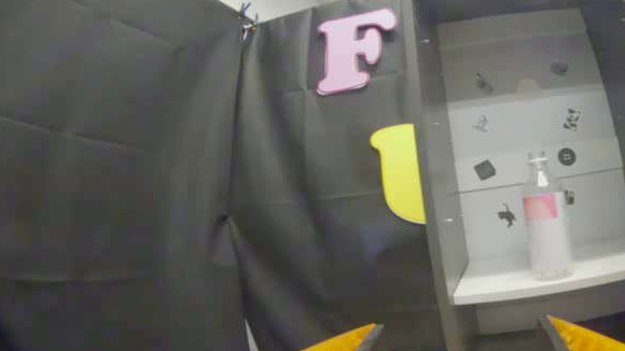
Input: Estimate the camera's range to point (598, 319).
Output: 47.9 cm.
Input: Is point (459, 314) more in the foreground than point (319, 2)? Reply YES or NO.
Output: YES.
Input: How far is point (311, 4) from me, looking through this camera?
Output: 268.9 cm.
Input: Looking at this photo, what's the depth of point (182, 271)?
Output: 98.1 cm.
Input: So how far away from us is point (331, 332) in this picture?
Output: 104.5 cm.
